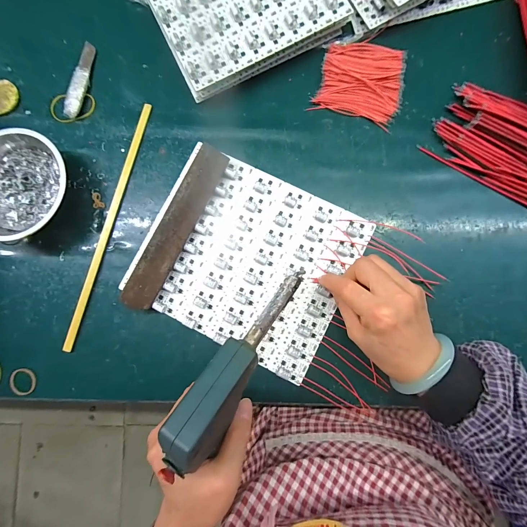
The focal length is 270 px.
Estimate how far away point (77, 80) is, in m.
0.34
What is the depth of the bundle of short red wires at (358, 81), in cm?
32.7
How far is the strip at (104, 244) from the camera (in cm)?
32.8
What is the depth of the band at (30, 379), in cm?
31.2
